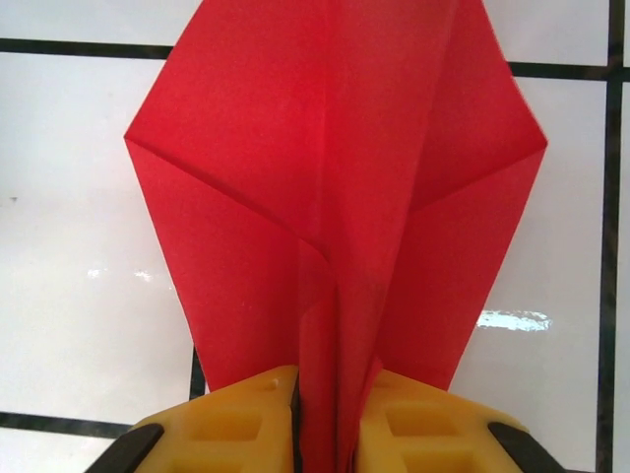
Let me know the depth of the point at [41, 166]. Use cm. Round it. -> 10 centimetres.
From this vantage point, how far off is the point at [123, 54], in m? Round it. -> About 0.11 metres.
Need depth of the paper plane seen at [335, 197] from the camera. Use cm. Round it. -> It's about 9 centimetres away.
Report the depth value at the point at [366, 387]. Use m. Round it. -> About 0.07 metres.
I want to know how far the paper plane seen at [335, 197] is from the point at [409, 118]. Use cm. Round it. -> That's roughly 3 centimetres.
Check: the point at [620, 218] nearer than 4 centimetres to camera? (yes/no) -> no
